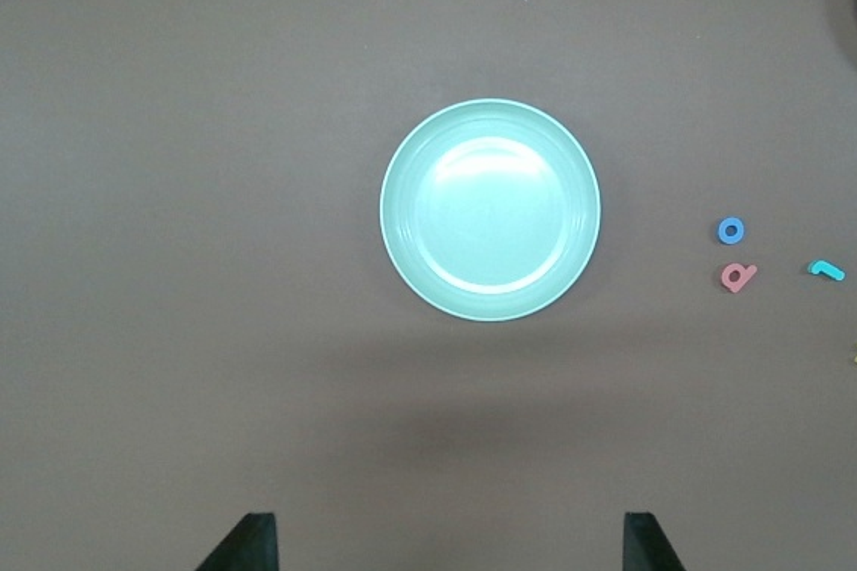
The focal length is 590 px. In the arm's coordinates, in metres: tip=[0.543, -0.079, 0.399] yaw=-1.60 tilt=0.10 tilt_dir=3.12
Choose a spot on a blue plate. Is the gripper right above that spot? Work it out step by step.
Blue plate: at (489, 197)
Where the gripper would land: (477, 292)
Offset right in the picture ≈ 0.012 m
Offset up in the picture ≈ 0.086 m
Picture right, in the arm's axes = (cos(yaw), sin(yaw)) = (cos(-1.60), sin(-1.60)) = (-0.029, -1.000)
Picture up, in the arm's axes = (-sin(yaw), cos(yaw)) = (1.000, -0.029)
Move = offset right × picture right + offset up × picture up = 0.012 × (-0.029, -1.000) + 0.086 × (1.000, -0.029) = (0.086, -0.014) m
Target = tip + move = (0.543, -0.079) + (0.086, -0.014) = (0.629, -0.093) m
Length of the move = √(0.086² + (-0.014)²) = 0.087 m
Lined up (within 0.02 m)? 0.087 ≥ 0.02, so no
